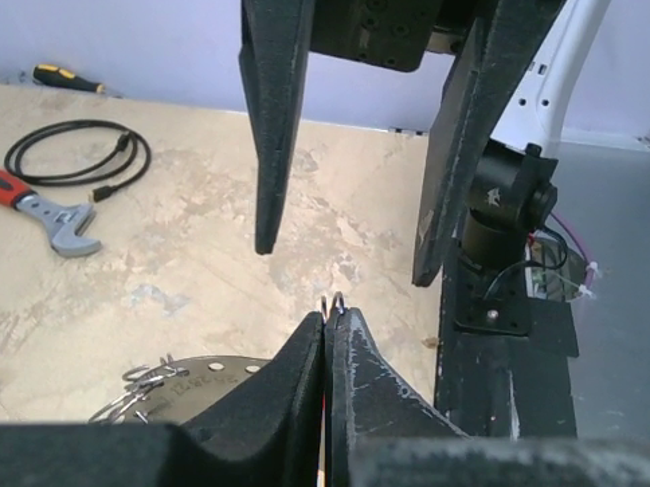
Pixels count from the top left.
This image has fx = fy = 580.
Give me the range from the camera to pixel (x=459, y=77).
0.151 m
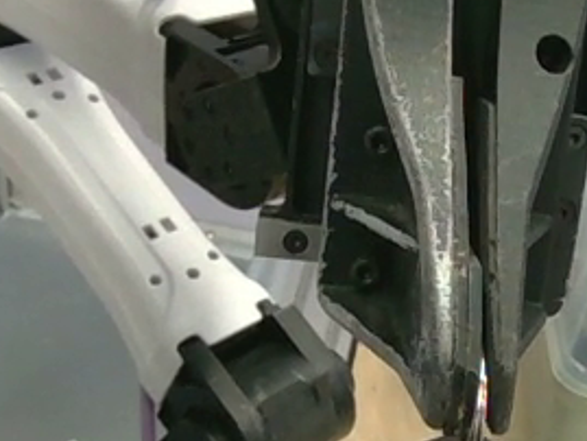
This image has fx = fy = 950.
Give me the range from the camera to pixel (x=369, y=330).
0.199 m
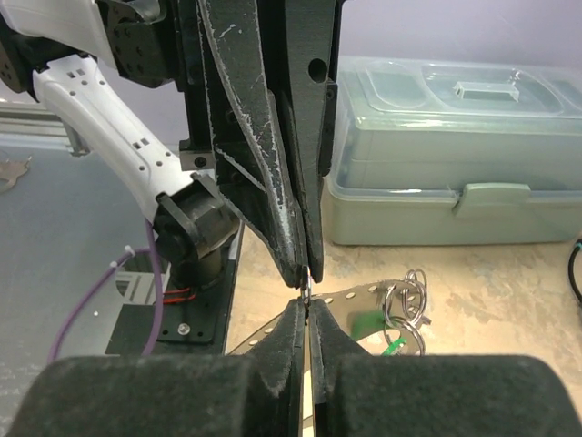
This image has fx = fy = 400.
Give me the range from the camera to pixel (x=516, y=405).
0.030 m
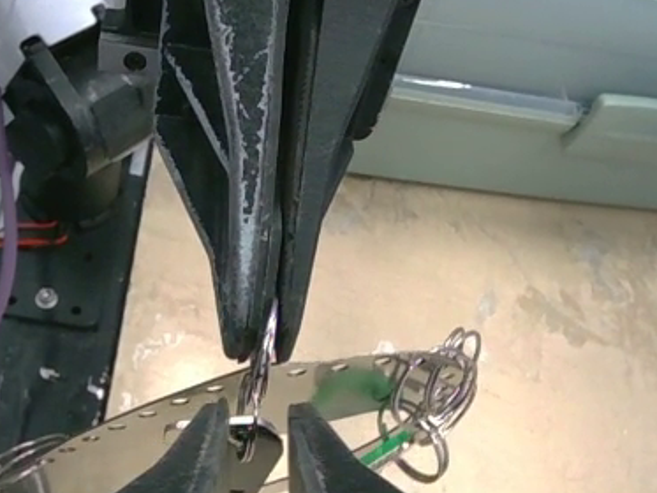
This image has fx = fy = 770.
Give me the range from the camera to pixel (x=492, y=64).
0.517 m
